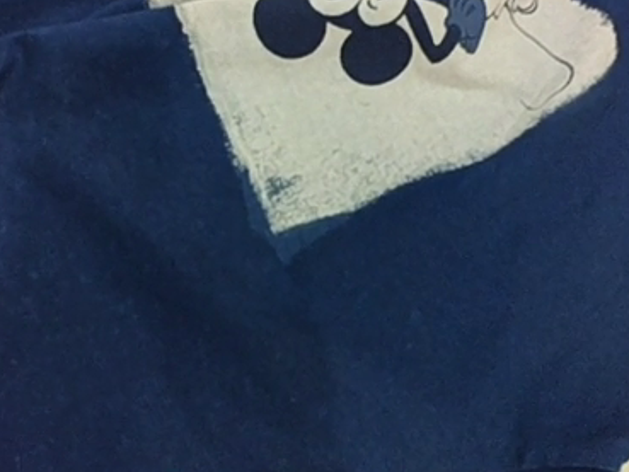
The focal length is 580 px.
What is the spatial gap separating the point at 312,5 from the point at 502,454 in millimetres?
167

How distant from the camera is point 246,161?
7.68 inches

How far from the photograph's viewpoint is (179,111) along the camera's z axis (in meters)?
0.198

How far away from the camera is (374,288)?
0.606 ft

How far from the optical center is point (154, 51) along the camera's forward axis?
8.01 inches

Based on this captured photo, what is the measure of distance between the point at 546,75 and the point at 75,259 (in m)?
0.194

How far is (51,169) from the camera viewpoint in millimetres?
186

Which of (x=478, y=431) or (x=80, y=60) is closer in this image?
(x=478, y=431)

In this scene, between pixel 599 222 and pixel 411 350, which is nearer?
pixel 411 350

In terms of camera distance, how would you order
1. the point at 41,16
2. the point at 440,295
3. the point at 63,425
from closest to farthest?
the point at 63,425, the point at 440,295, the point at 41,16

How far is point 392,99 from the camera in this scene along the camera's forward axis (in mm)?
209

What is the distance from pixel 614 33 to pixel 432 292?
0.159 meters

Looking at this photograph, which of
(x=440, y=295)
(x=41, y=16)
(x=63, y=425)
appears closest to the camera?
(x=63, y=425)

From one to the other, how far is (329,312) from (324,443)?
0.041 m

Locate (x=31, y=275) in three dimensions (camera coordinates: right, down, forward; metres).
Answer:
(-0.092, 0.013, 0.173)

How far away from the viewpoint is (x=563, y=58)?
226mm

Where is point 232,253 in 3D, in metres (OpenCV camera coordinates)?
(-0.026, 0.005, 0.184)

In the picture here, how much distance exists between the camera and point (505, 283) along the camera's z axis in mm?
190

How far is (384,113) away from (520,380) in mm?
106

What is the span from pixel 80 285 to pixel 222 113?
0.252ft

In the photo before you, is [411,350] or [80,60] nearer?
[411,350]

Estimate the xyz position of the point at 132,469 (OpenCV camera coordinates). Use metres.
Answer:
(-0.054, 0.070, 0.158)

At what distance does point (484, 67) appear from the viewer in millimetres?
219
